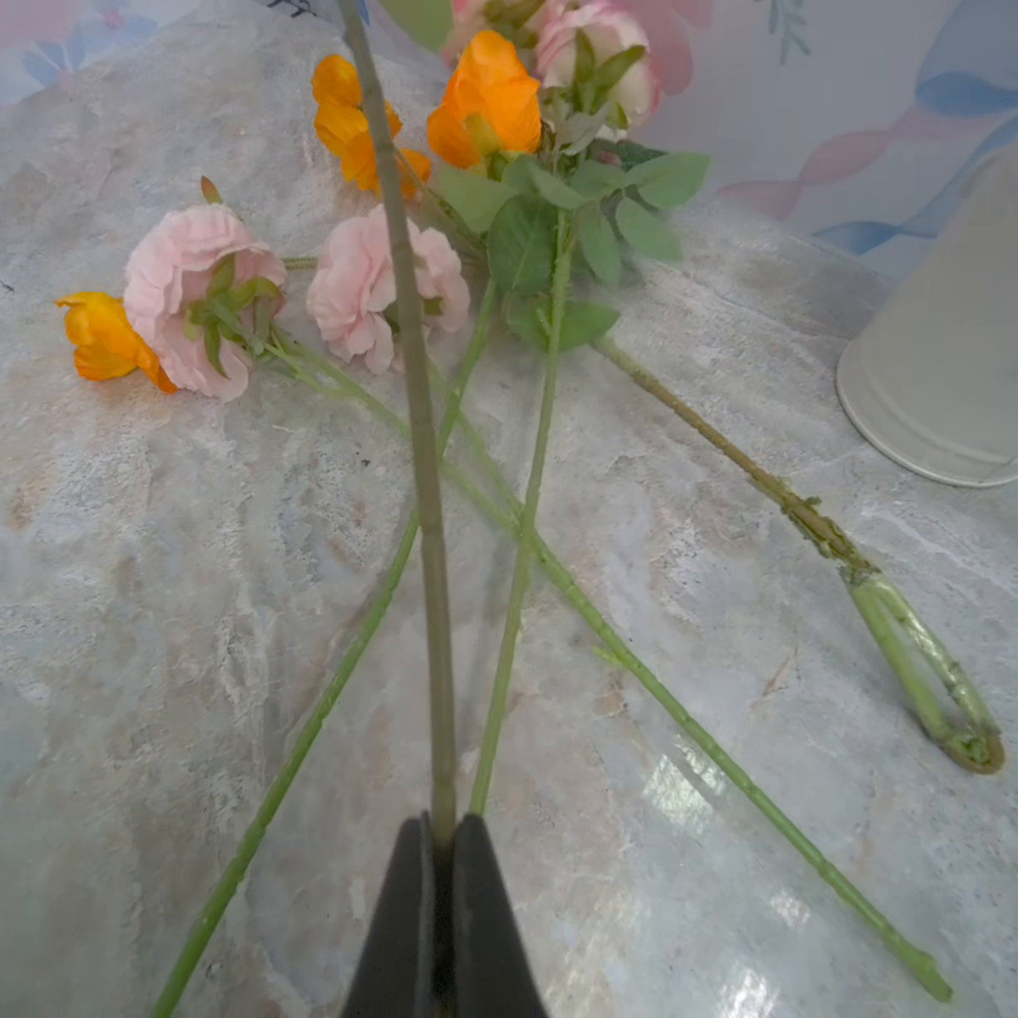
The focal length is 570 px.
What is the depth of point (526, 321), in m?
0.273
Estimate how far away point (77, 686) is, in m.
0.218
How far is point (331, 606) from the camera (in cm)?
23.2
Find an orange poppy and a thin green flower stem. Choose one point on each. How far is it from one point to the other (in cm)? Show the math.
Orange poppy: at (489, 118), depth: about 30.9 cm
Thin green flower stem: at (562, 224), depth: about 28.1 cm
Offset across the image: about 7.6 cm
Depth offset = 30.9 - 28.1 = 2.8 cm
Distance = sqrt(offset across the image^2 + depth offset^2) = sqrt(7.6^2 + 2.8^2) = 8.1 cm
